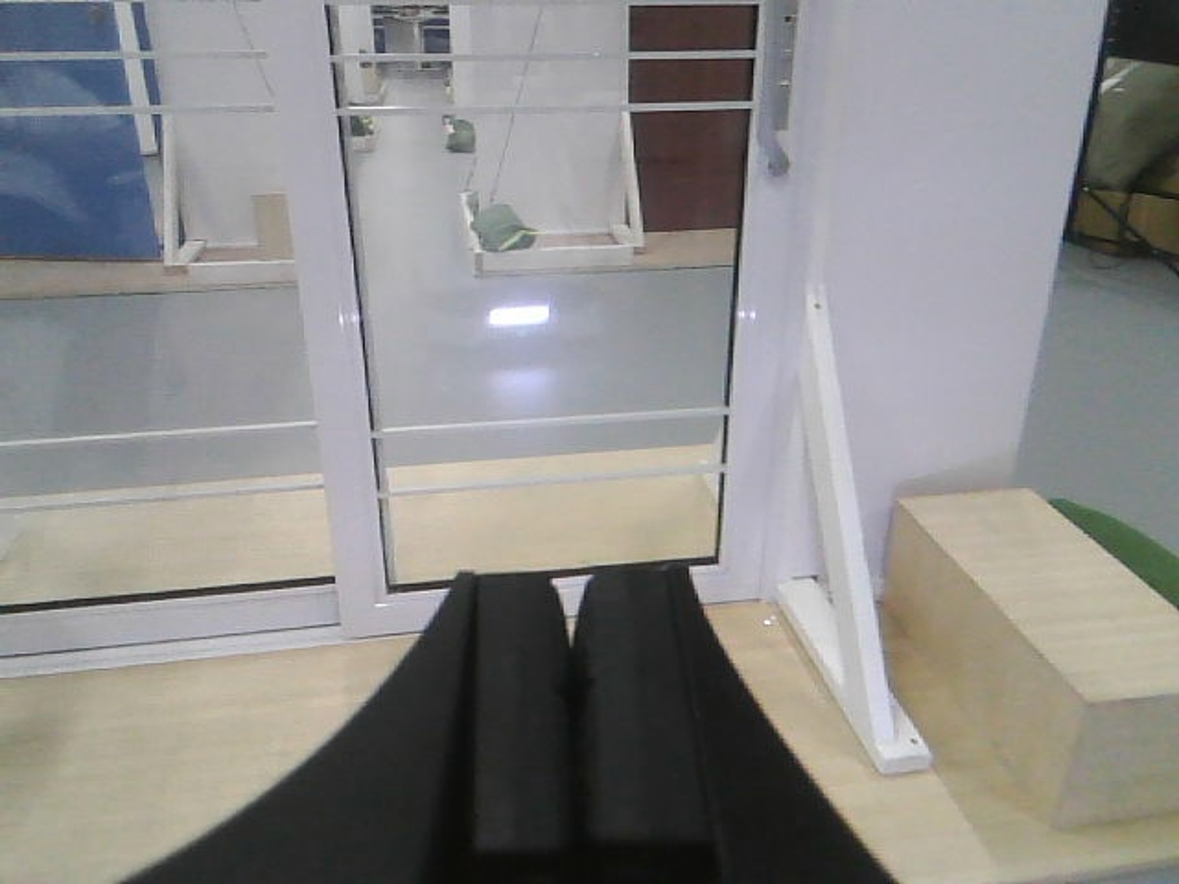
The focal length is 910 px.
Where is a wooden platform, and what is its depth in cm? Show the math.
Location: (1054, 645)
Opposite edges: (964, 710), (1140, 582)
Size in pixels = √((1140 − 964)² + (710 − 582)²) = 218 px
Real size ≈ 29.7 cm
Distance = focal length × real size ÷ size in pixels = 910 × 29.7 ÷ 218 = 124.0 cm
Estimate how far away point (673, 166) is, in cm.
126.6
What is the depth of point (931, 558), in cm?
140.2
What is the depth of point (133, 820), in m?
1.151
